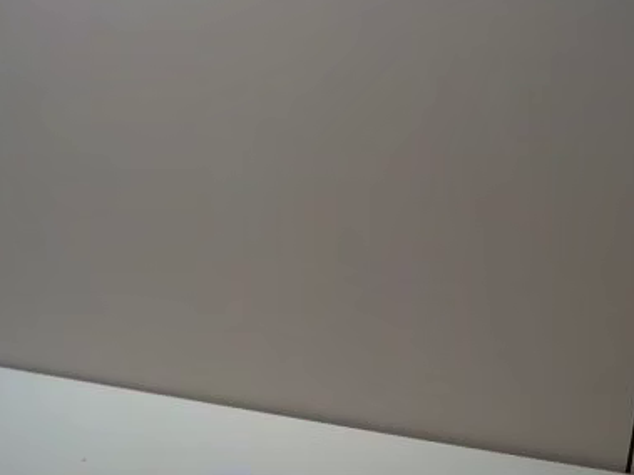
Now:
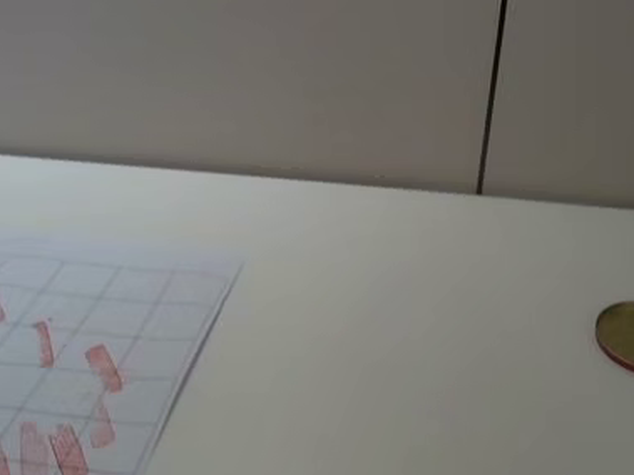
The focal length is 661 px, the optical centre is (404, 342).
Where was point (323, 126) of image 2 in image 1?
[500, 408]
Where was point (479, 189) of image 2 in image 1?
[628, 468]
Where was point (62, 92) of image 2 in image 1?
[306, 370]
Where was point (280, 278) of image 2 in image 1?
out of view
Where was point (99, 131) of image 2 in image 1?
[326, 398]
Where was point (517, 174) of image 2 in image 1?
out of view
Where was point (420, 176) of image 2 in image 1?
[578, 453]
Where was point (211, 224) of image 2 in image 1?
out of view
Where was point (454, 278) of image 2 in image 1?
out of view
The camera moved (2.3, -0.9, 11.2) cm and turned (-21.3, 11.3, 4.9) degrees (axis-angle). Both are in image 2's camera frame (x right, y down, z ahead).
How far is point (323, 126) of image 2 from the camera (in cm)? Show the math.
Same point in image 1: (500, 408)
Lens distortion: small
With the camera's turn undone = (500, 408) rotated by (21.3, -11.3, -4.9) degrees = (363, 154)
Shift in x = 363 − 323 = 40 px
Pixels from centre = 363 − 404 = -41 px
Depth = (focal length × move right − pixels from centre × move ahead) ÷ shift = (661 × 2.3 − (-41) × 11.2) ÷ 40 = (1520.3 − (-459.2)) ÷ 40 = 1979.5 ÷ 40 = 49.5 cm
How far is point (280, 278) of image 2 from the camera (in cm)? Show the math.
Same point in image 1: out of view, so can't triangulate
Depth ≈ 43.3 cm
